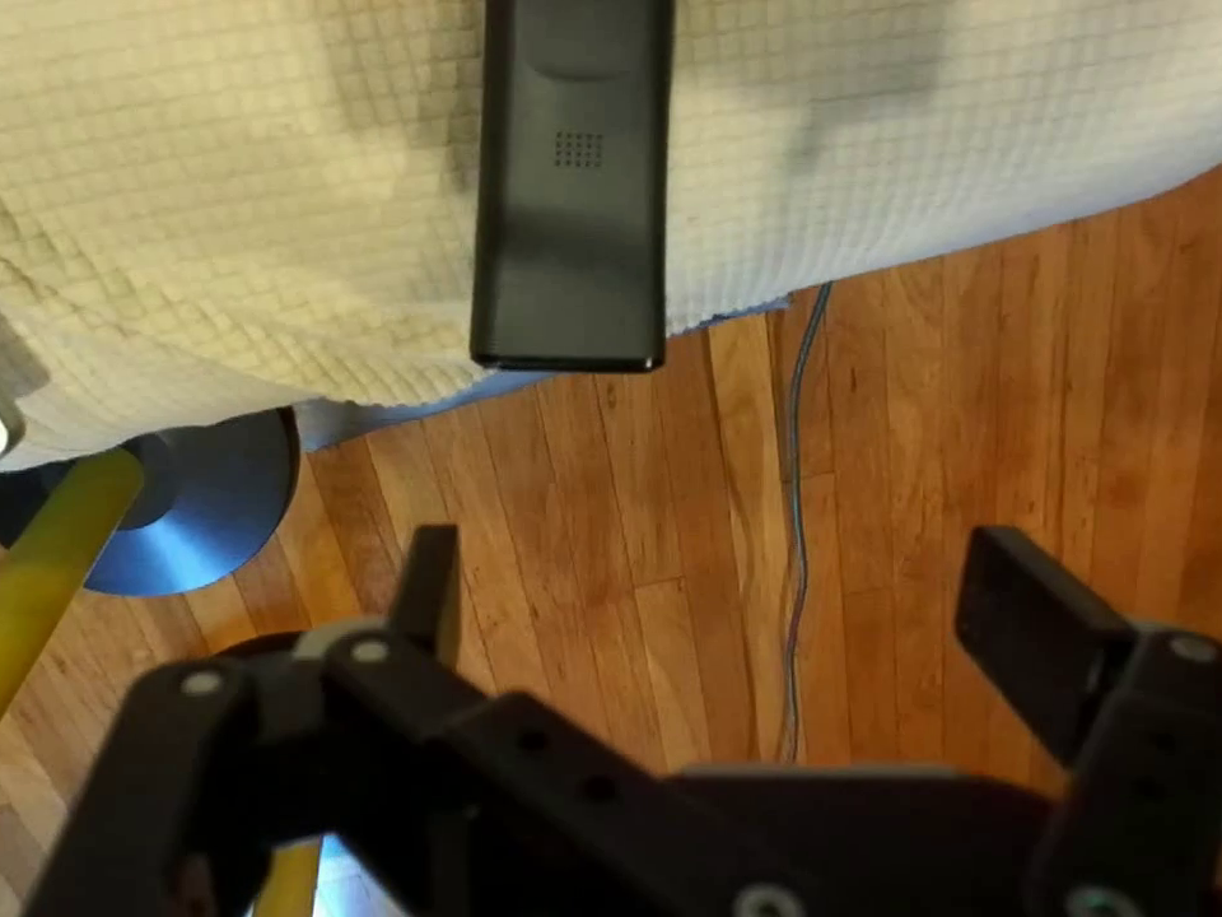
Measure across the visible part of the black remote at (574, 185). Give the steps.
Real size ≈ 4.8 cm
Opposite edges: (479, 183), (666, 187)
Size in pixels = √((666 - 479)² + (187 - 183)²) = 187 px
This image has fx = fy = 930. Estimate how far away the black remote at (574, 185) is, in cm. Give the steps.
Depth = focal length × real size / size in pixels = 930 × 4.8 / 187 = 23.9 cm
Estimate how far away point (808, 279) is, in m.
0.33
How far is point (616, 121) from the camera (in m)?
0.23
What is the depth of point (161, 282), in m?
0.27
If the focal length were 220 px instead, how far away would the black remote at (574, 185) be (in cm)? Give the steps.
Depth = focal length × real size / size in pixels = 220 × 4.8 / 187 = 5.6 cm
